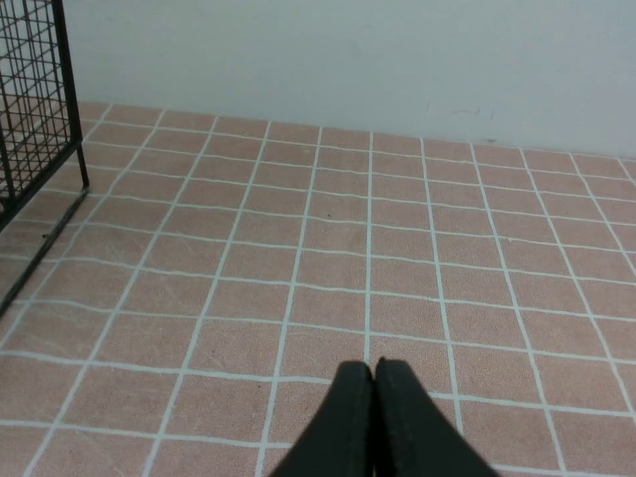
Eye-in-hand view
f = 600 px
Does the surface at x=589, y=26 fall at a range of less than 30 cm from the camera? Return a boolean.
false

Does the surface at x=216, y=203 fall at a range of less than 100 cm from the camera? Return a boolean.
true

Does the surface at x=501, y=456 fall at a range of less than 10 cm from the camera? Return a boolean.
false

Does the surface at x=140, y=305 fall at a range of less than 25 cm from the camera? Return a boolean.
false

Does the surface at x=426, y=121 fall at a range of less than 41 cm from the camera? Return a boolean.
false

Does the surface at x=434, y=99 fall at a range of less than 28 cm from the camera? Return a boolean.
false

